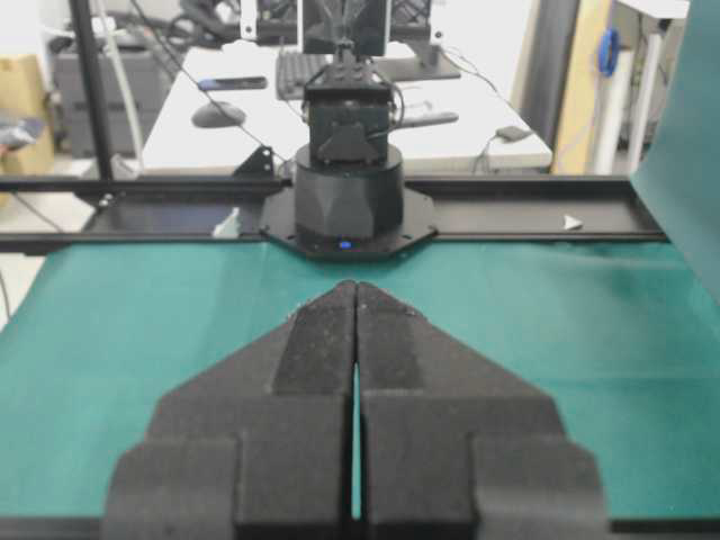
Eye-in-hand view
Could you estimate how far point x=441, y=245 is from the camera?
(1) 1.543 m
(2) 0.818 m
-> 2
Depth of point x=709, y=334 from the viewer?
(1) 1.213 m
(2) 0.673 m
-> 2
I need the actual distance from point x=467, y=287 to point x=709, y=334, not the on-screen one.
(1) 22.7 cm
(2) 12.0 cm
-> 1
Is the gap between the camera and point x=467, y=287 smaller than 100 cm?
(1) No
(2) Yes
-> 2
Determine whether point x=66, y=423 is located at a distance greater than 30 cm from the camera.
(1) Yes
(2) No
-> 1
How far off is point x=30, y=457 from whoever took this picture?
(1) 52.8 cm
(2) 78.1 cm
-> 1
